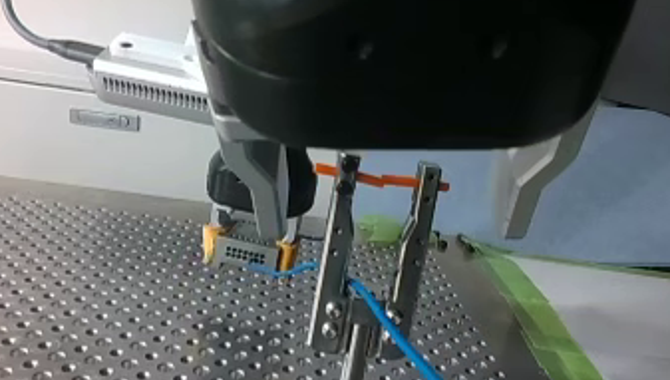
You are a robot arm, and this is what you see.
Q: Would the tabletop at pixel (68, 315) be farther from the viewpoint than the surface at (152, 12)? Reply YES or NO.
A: NO
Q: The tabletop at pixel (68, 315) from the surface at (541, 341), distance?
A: Roughly 33.6 centimetres
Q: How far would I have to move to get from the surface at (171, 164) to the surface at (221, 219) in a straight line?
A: Roughly 71.9 centimetres
